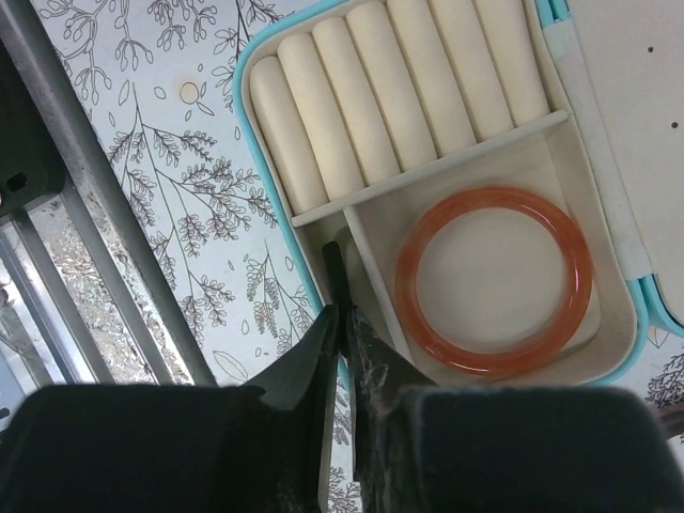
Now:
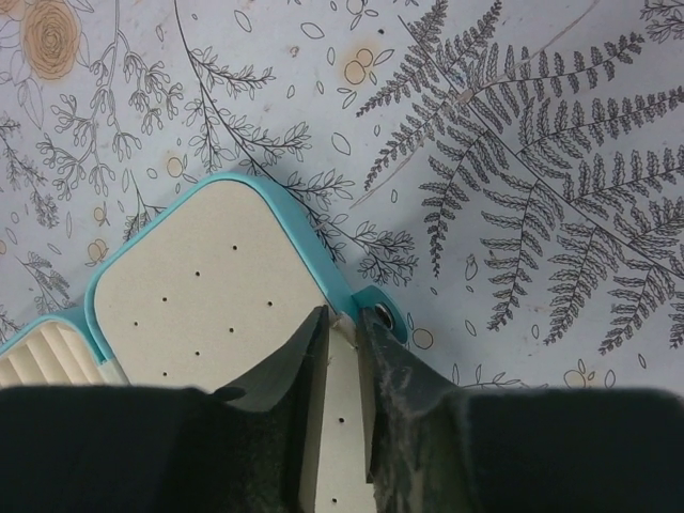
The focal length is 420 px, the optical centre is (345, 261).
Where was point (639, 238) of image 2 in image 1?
out of view
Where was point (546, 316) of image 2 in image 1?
out of view
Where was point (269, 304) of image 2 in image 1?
out of view
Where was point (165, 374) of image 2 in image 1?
[647, 51]
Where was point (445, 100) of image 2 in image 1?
out of view
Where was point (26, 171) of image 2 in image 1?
out of view
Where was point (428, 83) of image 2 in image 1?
out of view
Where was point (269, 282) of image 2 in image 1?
out of view
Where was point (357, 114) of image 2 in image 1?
out of view
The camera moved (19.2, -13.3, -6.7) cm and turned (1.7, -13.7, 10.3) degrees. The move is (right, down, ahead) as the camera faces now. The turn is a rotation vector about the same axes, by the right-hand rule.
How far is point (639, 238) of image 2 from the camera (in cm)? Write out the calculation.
In image 1: out of view, so can't triangulate
Depth ≈ 13.6 cm
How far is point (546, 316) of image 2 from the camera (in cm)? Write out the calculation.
In image 1: out of view, so can't triangulate
Depth ≈ 14.9 cm
